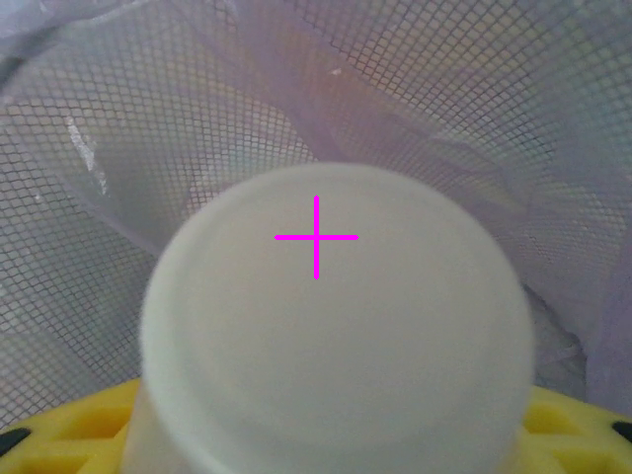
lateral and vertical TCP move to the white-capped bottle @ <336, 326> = 2 millimeters to the right; 36 millimeters up
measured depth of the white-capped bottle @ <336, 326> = 57 millimeters
